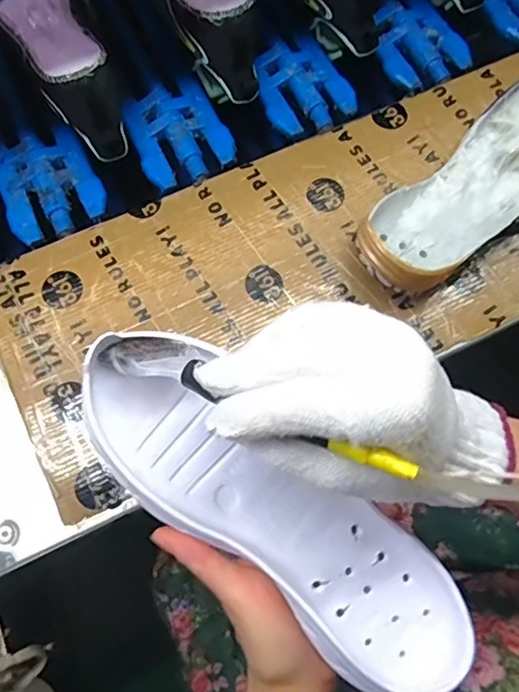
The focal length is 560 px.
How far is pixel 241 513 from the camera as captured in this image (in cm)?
31.8

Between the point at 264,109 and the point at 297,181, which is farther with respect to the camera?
the point at 264,109

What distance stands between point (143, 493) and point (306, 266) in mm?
249

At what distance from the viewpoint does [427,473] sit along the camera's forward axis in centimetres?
24.2

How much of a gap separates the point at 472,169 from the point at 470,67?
0.193 meters

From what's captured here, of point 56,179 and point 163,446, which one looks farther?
point 56,179

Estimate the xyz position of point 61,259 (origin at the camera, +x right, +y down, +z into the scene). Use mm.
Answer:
(-170, -74, 471)

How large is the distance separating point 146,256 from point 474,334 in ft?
0.930

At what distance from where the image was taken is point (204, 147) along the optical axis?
547 millimetres

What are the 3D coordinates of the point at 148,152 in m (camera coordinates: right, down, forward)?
(-0.112, -0.195, 0.546)

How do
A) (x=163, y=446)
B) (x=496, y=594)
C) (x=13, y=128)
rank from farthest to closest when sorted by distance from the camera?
(x=13, y=128) > (x=496, y=594) > (x=163, y=446)

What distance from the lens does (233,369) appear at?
0.259 metres

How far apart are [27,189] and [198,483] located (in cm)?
36.7

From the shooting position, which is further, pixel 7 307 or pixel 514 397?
pixel 514 397

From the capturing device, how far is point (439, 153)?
1.654ft

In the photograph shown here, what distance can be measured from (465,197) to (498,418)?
231 millimetres

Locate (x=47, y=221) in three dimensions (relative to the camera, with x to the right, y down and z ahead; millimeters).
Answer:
(-205, -121, 527)

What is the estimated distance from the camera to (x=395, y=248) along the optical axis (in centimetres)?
45.5

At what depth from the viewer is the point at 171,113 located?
54.9 centimetres

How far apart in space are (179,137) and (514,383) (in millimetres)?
1056

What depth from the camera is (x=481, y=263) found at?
0.477 metres

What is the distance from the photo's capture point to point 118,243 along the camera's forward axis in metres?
0.475

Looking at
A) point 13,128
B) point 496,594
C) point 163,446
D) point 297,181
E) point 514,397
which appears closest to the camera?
point 163,446
